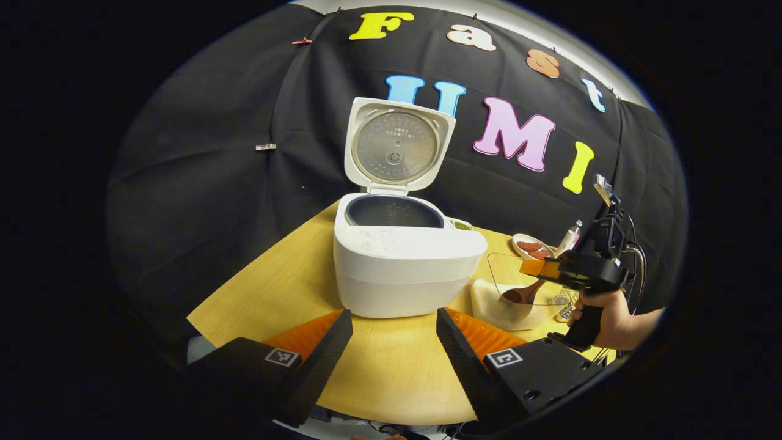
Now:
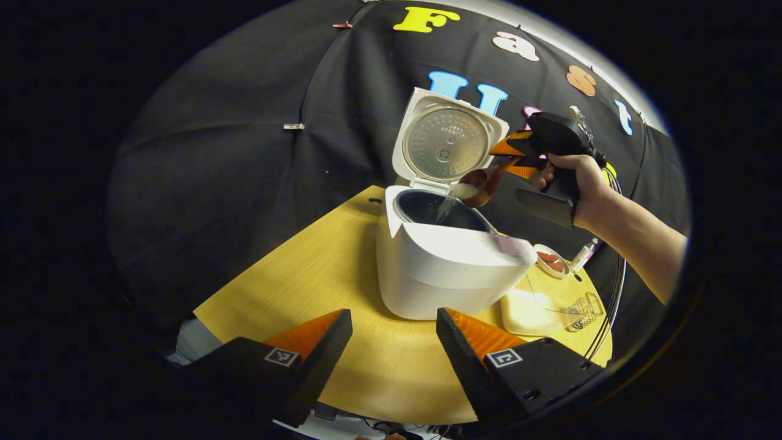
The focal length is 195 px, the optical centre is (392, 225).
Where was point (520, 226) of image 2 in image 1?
[498, 218]
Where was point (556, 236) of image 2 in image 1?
[538, 223]
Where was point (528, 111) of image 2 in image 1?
[489, 102]
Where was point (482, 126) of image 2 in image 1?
[428, 124]
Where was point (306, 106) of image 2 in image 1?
[275, 125]
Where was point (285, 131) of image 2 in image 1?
[258, 152]
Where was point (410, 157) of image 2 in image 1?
[361, 164]
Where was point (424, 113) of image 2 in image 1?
[367, 120]
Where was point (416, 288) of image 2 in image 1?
[361, 287]
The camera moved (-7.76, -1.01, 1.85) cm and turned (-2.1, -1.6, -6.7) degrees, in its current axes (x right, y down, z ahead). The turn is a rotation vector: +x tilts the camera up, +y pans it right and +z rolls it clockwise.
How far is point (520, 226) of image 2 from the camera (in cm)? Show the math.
In image 1: (498, 218)
Lens distortion: too large to triangulate
Depth ≈ 73.5 cm
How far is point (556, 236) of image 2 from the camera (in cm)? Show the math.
In image 1: (538, 223)
Lens distortion: too large to triangulate
Depth ≈ 68.3 cm
